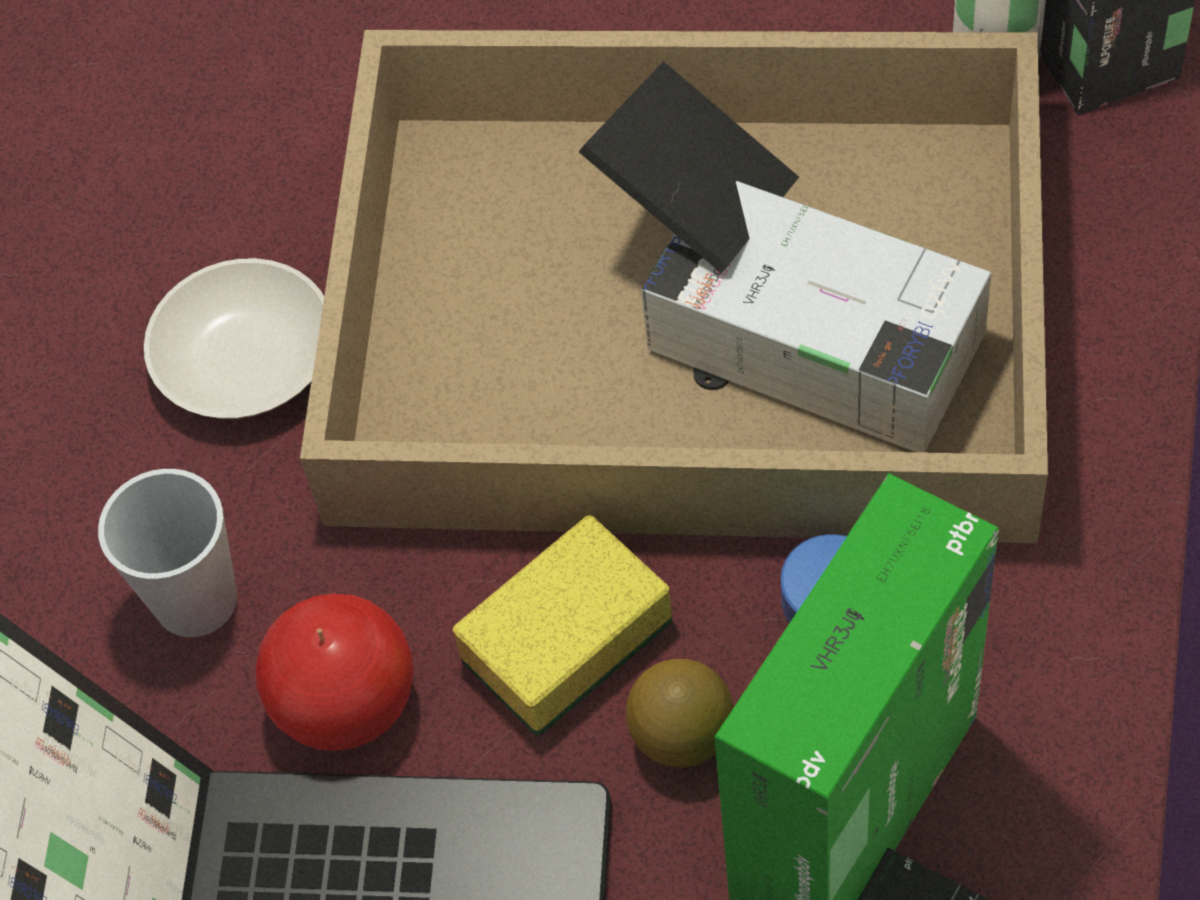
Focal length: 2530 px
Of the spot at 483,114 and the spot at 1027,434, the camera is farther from the spot at 483,114.
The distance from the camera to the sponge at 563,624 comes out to 1.35 m.
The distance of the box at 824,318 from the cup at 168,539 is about 0.38 m.
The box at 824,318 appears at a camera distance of 1.40 m.
